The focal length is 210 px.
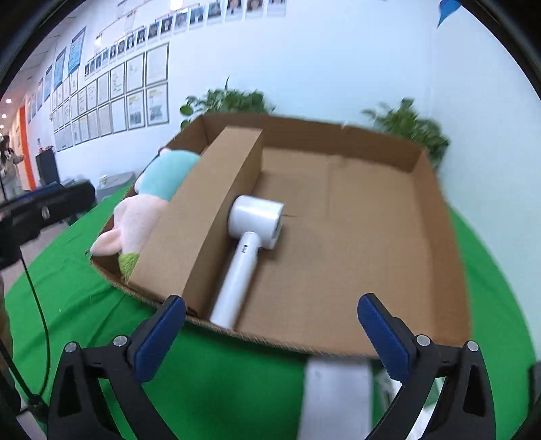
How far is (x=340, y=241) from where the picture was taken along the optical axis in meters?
0.26

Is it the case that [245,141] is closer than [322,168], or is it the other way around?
[245,141]

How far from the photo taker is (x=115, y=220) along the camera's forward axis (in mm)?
179

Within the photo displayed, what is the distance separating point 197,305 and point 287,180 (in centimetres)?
23.2

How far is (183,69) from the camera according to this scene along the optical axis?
3.251 ft

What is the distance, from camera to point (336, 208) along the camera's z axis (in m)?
0.29

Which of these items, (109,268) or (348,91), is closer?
(109,268)

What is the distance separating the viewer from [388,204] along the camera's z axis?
0.960ft

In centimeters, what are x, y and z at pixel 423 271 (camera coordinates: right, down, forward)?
(20.7, 5.2, 22.1)

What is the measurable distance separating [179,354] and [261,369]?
0.09 metres

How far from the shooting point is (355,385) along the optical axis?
150 mm

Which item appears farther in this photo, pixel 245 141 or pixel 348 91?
pixel 348 91

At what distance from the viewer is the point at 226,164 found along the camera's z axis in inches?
8.92

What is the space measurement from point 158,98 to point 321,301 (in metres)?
1.69

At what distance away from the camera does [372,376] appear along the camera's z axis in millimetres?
158

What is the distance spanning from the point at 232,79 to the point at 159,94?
62.1 centimetres

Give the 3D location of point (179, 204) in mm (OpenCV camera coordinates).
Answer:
(-91, -28, 191)

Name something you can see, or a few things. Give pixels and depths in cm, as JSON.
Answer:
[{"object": "white hair dryer", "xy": [249, 243], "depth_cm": 20.9}, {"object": "cardboard divider", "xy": [200, 220], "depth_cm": 18.2}, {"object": "brown cardboard box", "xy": [436, 243], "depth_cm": 22.7}]
